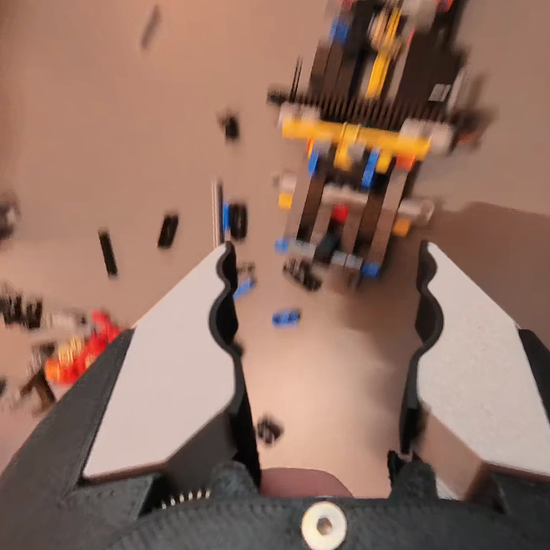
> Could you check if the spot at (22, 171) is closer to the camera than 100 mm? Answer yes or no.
No.
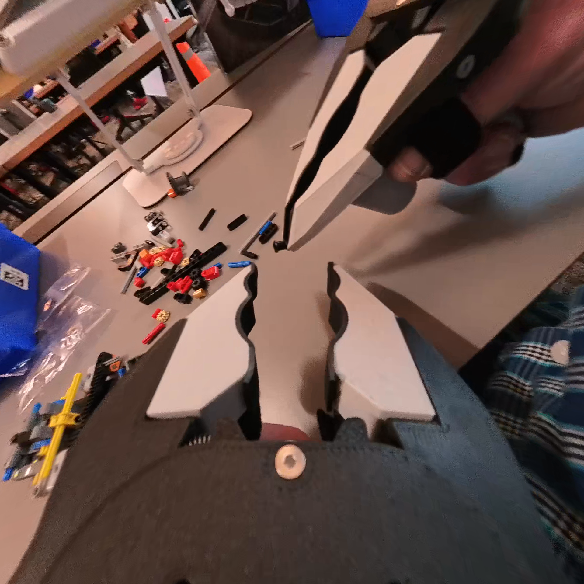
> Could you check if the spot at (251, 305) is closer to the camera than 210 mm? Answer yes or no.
Yes.
